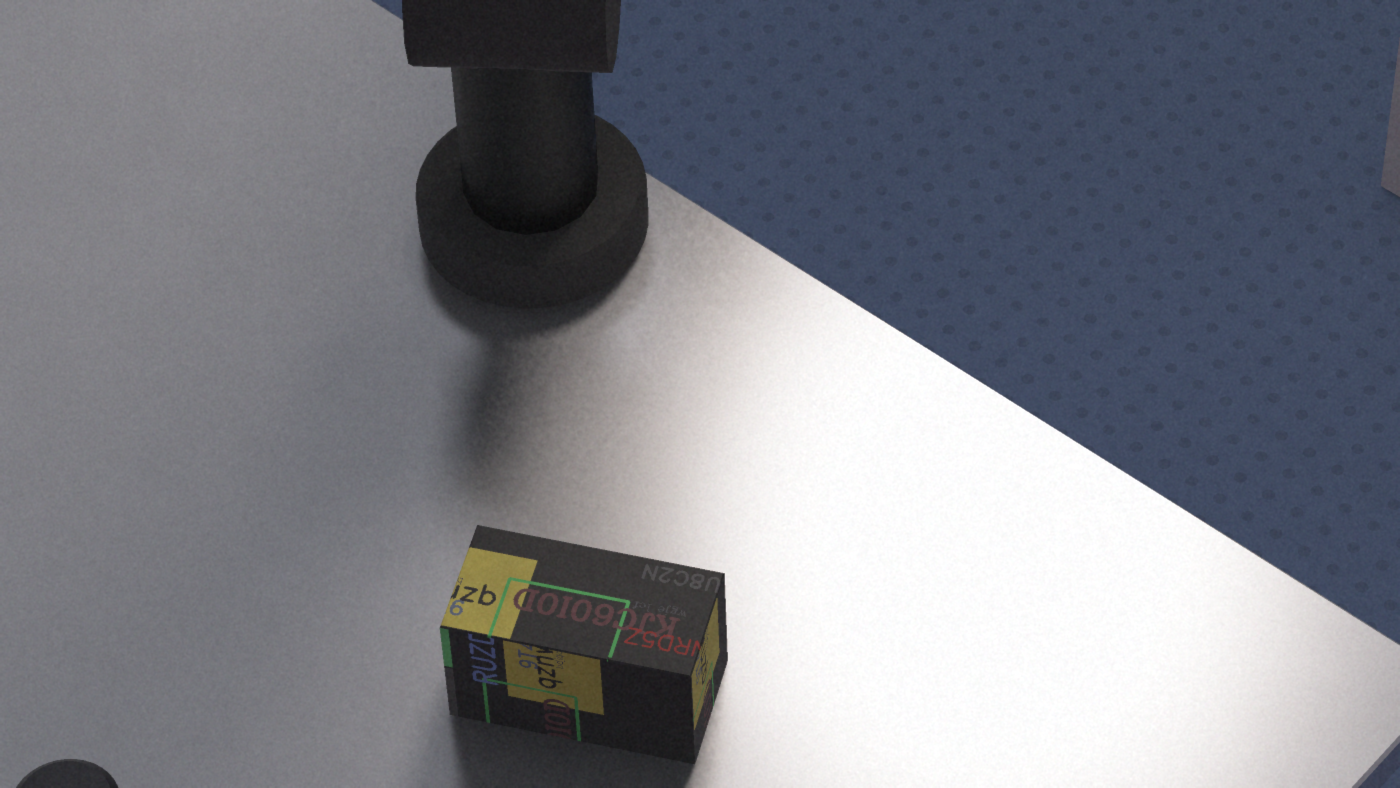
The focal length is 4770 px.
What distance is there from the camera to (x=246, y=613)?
8.162ft

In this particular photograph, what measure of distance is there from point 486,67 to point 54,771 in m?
0.46

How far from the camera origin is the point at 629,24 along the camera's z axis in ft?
13.13

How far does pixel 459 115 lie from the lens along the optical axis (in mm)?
2561

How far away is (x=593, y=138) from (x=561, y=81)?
7.6 cm

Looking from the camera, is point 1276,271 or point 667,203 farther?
point 1276,271

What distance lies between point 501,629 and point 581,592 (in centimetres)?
4.5

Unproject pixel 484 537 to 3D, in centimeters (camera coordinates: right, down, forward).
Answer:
(-10.9, 7.3, 241.8)

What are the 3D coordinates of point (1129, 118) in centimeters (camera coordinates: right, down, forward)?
(35.3, -22.7, 392.0)

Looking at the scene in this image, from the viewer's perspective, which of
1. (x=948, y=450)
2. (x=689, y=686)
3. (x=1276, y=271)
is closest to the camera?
(x=689, y=686)

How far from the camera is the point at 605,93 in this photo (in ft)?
12.97

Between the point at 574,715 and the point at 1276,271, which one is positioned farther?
the point at 1276,271

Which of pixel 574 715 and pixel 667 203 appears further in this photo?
pixel 667 203

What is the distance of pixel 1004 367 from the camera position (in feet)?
12.33

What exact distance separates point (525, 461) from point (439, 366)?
8.2 centimetres

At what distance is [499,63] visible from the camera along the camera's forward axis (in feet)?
8.15

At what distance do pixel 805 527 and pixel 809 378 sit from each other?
0.332 ft

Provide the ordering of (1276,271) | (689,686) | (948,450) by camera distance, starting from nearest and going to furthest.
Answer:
(689,686) < (948,450) < (1276,271)

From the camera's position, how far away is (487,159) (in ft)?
8.40

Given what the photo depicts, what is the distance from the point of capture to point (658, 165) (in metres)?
3.90

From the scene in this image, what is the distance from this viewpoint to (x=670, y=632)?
7.800ft

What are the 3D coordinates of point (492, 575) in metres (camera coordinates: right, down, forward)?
(-0.105, 0.091, 2.403)

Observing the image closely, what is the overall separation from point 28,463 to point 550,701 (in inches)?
13.40
